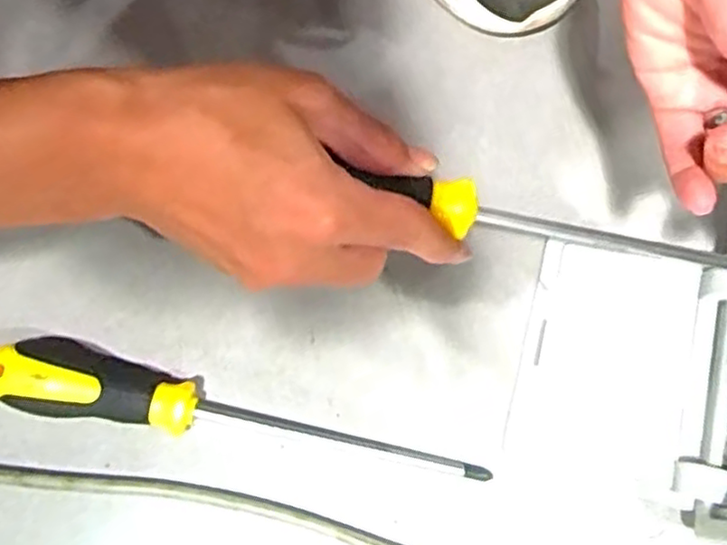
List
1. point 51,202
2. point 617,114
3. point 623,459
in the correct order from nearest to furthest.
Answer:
point 51,202, point 623,459, point 617,114

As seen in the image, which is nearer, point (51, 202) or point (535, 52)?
point (51, 202)

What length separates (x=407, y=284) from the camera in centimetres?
38.2

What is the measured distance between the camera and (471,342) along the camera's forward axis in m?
0.375

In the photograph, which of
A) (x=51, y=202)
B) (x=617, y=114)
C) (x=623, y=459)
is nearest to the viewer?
(x=51, y=202)

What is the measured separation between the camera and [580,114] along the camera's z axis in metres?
0.413

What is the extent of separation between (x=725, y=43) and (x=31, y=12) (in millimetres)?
370

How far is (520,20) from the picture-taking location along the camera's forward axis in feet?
1.321

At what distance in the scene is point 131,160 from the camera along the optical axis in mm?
229

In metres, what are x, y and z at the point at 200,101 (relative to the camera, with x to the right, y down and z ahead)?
(-0.053, -0.055, 0.227)

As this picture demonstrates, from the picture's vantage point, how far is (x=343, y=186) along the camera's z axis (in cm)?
23.6

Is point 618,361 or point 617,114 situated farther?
point 617,114

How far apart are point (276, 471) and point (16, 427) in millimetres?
132

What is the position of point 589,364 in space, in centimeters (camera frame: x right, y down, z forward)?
(11.6, 4.7, 37.3)

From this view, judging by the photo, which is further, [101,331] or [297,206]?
[101,331]

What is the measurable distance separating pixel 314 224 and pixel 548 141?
221 millimetres

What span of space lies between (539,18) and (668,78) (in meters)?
0.140

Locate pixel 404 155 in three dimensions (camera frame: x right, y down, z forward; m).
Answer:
(0.016, -0.045, 0.273)

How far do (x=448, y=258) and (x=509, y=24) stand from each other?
18.9 cm

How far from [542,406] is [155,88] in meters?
0.247

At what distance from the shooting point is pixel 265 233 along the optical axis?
0.236 m

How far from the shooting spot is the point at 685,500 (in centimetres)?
34.5

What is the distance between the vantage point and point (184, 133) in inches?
8.97
